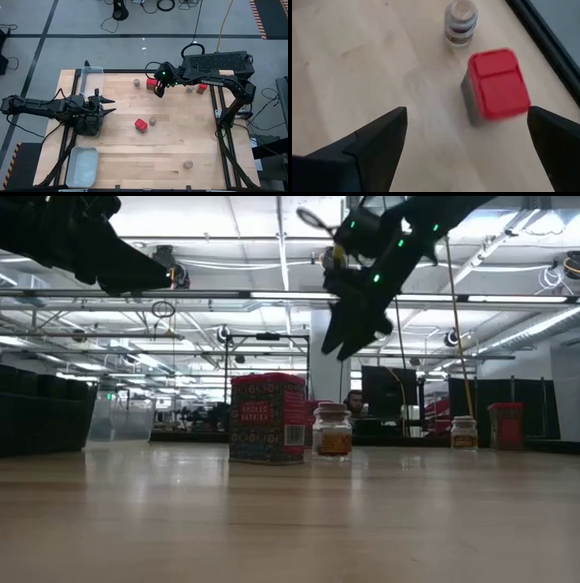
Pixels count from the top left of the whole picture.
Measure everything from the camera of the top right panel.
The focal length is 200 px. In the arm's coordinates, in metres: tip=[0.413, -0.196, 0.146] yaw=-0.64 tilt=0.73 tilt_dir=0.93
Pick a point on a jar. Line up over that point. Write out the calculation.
Jar: pixel (462, 19)
Going straight down, the gripper lands at: (456, 139)
Offset right in the image ≈ 0.006 m
Offset up in the image ≈ 0.126 m
Image right, in the arm's axes = (cos(yaw), sin(yaw)) = (cos(-0.64), sin(-0.64)) = (0.802, -0.597)
Image up, in the arm's axes = (-sin(yaw), cos(yaw)) = (0.597, 0.802)
Move = offset right × image right + offset up × image up = 0.006 × (0.802, -0.597) + 0.126 × (0.597, 0.802) = (0.080, 0.097) m
Goal = tip + move = (0.413, -0.196) + (0.080, 0.097) = (0.493, -0.099) m
Distance to move = √(0.080² + 0.097²) = 0.126 m
Lined up to begin with (within 0.02 m)? 0.126 ≥ 0.02, so no
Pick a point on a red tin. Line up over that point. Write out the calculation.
Red tin: pixel (496, 89)
Going straight down, the gripper lands at: (456, 139)
Offset right in the image ≈ 0.033 m
Offset up in the image ≈ 0.037 m
Image right, in the arm's axes = (cos(yaw), sin(yaw)) = (cos(-0.64), sin(-0.64)) = (0.802, -0.597)
Image up, in the arm's axes = (-sin(yaw), cos(yaw)) = (0.597, 0.802)
Move = offset right × image right + offset up × image up = 0.033 × (0.802, -0.597) + 0.037 × (0.597, 0.802) = (0.049, 0.010) m
Goal = tip + move = (0.413, -0.196) + (0.049, 0.010) = (0.462, -0.186) m
Distance to move = √(0.049² + 0.010²) = 0.050 m
Lined up to begin with (within 0.02 m)? 0.050 ≥ 0.02, so no
